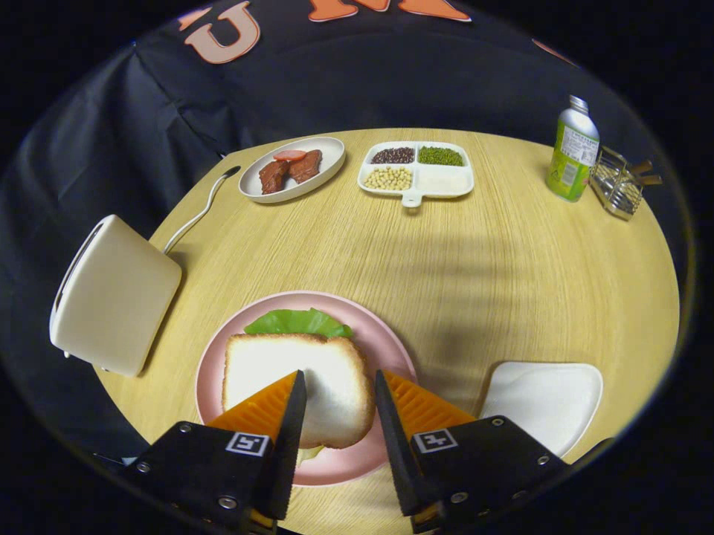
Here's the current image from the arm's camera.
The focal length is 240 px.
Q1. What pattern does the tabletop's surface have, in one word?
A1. Woodgrain

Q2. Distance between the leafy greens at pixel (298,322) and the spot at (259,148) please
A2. I'd say 627 mm.

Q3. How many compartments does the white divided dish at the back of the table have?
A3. Four compartments

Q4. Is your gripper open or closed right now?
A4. It is open

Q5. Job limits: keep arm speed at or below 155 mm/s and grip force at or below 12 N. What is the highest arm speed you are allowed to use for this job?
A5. The highest arm speed allowed is 155 mm/s.

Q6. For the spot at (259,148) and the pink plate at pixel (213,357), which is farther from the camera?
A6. The spot at (259,148) is the farther one.

